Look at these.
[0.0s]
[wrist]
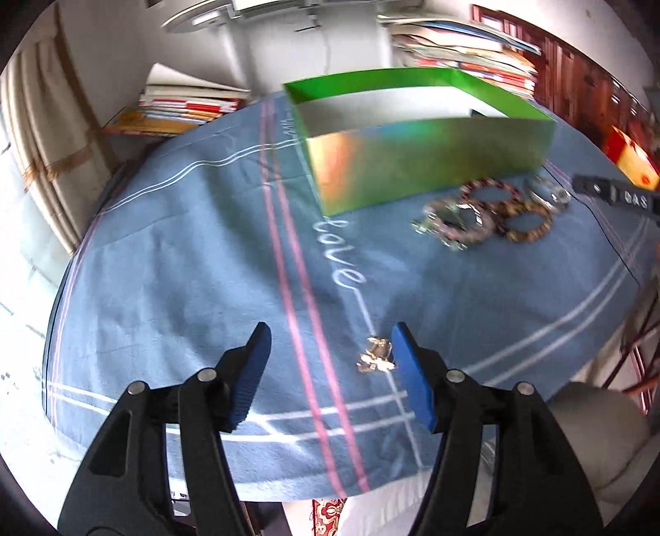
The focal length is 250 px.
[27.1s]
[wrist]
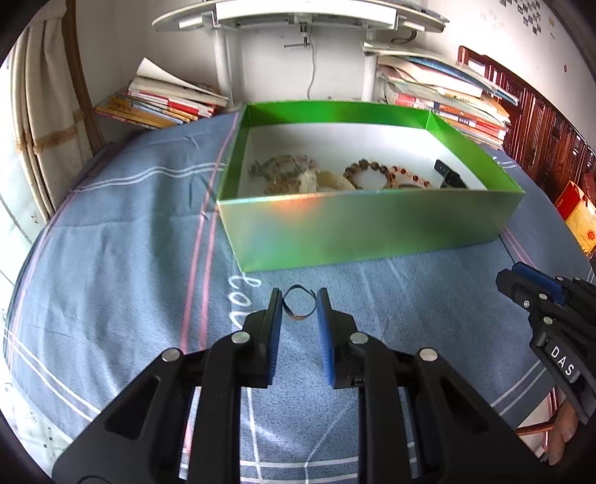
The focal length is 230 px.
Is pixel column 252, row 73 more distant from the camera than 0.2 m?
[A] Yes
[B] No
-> [A] Yes
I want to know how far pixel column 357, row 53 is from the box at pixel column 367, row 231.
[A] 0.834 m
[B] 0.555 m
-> [B] 0.555 m
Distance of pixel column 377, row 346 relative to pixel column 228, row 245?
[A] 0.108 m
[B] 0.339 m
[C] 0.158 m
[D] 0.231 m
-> [C] 0.158 m
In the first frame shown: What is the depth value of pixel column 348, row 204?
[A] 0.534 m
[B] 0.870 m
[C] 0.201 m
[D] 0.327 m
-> [C] 0.201 m
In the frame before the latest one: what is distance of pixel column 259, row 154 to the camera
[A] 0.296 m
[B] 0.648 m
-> [A] 0.296 m
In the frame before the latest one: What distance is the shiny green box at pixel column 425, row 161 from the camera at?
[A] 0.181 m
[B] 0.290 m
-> [A] 0.181 m
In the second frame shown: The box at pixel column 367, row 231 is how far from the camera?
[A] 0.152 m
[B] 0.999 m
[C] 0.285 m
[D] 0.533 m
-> [A] 0.152 m
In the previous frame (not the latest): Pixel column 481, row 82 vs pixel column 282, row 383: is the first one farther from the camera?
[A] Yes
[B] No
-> [A] Yes
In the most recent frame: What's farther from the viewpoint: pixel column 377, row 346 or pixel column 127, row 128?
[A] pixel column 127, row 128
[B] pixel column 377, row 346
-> [A] pixel column 127, row 128
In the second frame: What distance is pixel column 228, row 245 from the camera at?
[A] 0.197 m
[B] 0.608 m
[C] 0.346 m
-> [A] 0.197 m
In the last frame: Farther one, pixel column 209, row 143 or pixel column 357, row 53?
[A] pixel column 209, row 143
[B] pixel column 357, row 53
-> [B] pixel column 357, row 53
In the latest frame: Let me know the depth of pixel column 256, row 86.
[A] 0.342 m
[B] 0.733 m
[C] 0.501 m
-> [C] 0.501 m
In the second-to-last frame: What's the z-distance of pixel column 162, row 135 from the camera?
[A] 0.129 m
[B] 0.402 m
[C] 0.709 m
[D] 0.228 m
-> [B] 0.402 m
